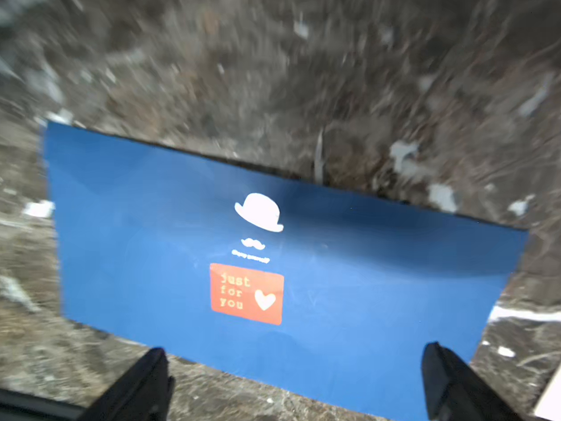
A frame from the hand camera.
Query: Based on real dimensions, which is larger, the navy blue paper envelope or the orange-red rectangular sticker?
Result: navy blue paper envelope
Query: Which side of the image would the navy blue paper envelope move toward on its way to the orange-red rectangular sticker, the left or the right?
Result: left
